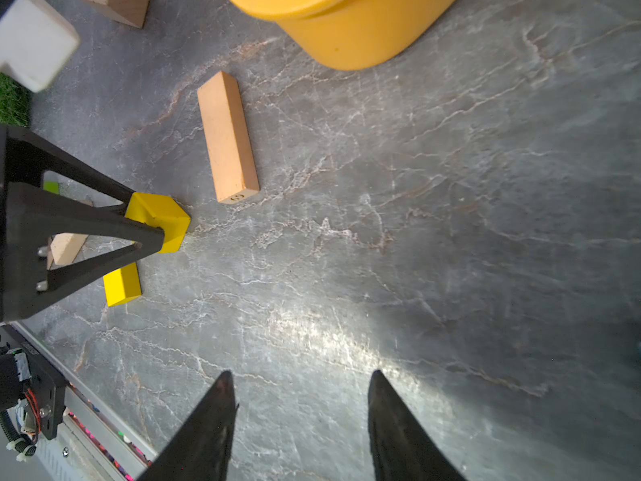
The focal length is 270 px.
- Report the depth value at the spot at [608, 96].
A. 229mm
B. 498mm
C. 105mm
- C
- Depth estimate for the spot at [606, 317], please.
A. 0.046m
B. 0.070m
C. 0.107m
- C
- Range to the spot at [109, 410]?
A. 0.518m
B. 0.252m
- B
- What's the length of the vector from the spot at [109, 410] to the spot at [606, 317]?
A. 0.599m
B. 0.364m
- B
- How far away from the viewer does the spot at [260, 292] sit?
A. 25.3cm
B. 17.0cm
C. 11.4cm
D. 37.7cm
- B
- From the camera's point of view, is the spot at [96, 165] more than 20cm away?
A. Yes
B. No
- A
